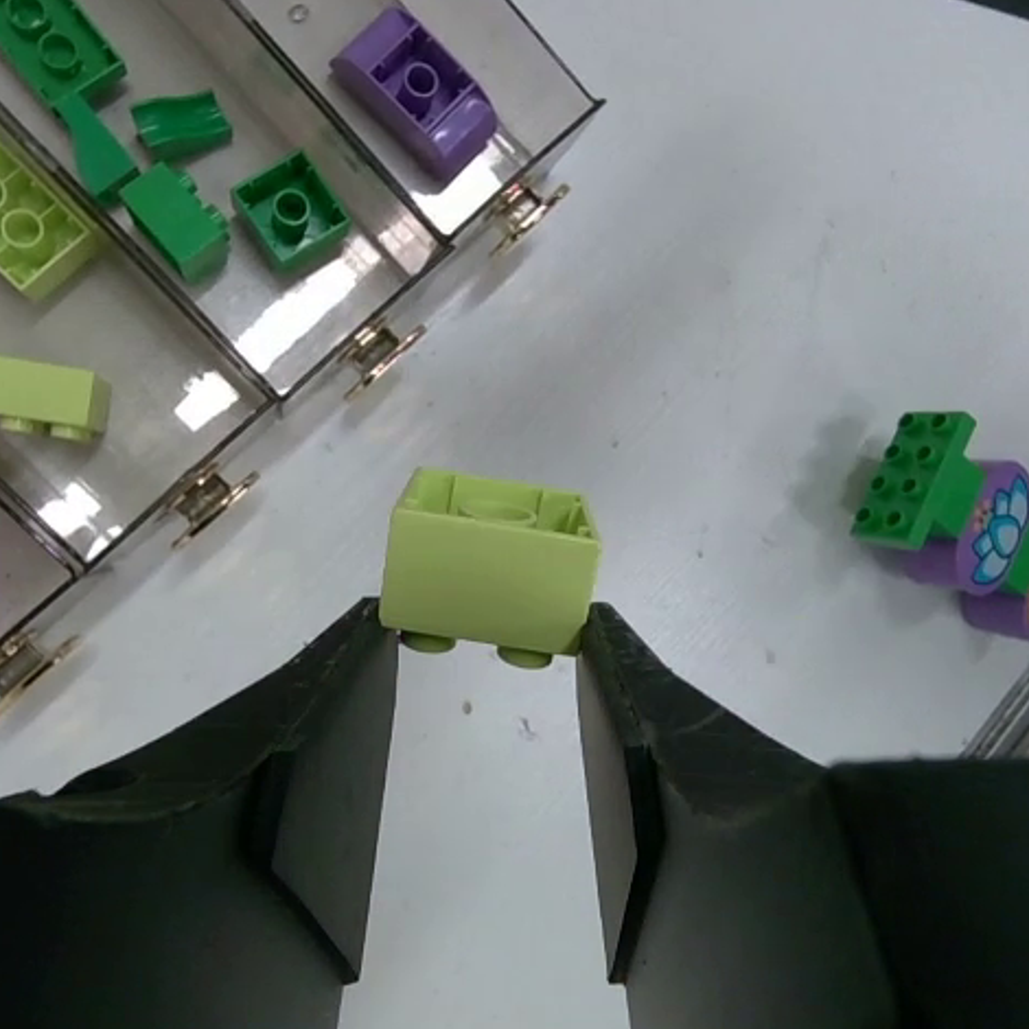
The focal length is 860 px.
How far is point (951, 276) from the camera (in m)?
0.424
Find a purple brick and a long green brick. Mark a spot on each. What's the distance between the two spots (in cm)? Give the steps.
Purple brick: pixel (395, 66), depth ≈ 33.5 cm
Long green brick: pixel (40, 31), depth ≈ 30.2 cm
Gap across the image ≈ 12.2 cm
Depth gap = 33.5 - 30.2 = 3.3 cm
Total distance = √(gap across the image² + depth gap²) = √(12.2² + 3.3²) = 12.6 cm
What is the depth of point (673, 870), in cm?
6.0
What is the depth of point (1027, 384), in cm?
43.8
